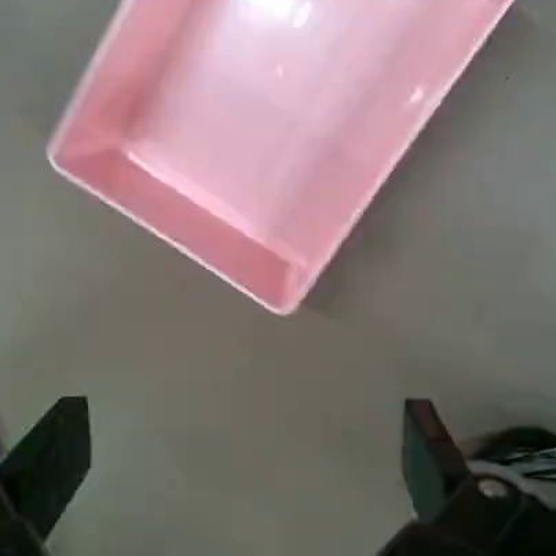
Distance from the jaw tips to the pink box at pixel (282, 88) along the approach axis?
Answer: About 36.0 cm.
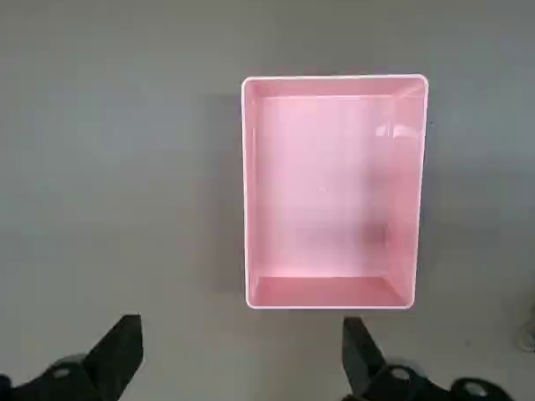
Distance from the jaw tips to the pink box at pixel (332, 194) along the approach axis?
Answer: About 41.6 cm.
